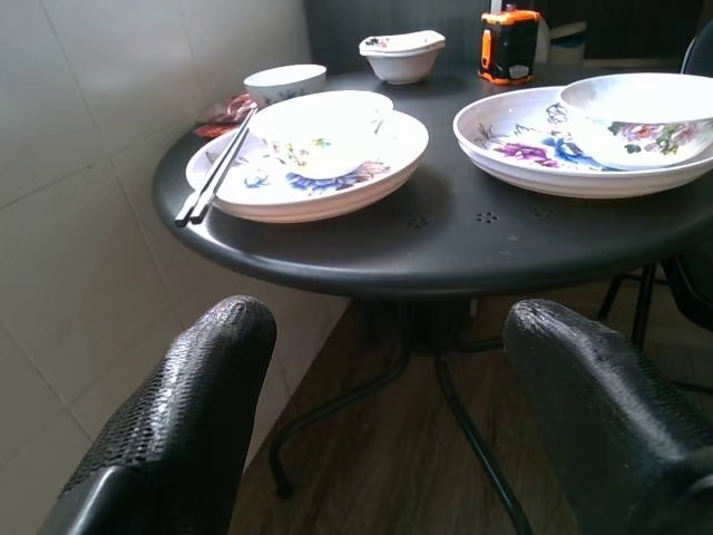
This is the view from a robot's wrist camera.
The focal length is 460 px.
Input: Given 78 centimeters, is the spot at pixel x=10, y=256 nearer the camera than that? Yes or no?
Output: yes
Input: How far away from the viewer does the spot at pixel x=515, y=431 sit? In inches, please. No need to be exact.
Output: 37 inches
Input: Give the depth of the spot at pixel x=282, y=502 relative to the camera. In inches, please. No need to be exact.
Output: 35 inches
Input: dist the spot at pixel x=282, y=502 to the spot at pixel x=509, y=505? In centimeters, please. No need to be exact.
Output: 45 centimeters
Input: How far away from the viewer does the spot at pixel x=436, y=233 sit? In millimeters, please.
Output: 335 millimeters
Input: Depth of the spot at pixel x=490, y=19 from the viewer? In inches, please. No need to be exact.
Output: 25 inches
